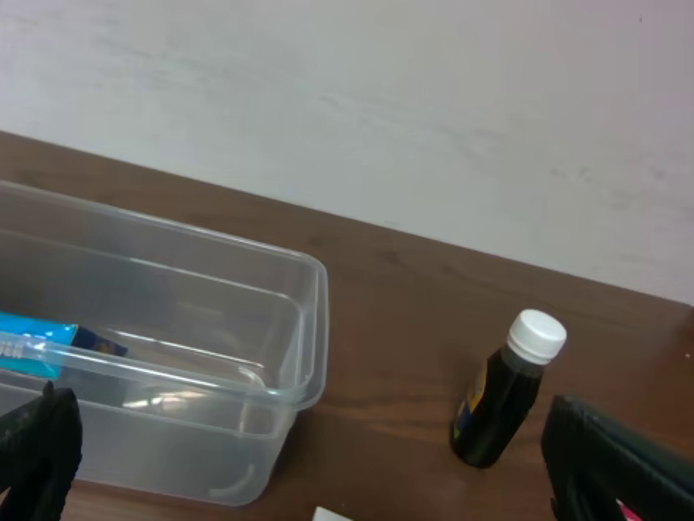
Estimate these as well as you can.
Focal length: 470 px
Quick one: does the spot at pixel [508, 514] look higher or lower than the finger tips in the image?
lower
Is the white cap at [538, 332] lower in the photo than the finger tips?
no
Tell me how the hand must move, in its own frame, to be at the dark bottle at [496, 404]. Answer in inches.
5 inches to the right / 5 inches down / 6 inches forward
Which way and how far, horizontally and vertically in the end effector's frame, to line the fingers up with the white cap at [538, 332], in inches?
5 inches to the right / 3 inches down
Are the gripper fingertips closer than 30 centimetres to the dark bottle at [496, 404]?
yes
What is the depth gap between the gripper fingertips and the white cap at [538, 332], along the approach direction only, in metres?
~0.16 metres
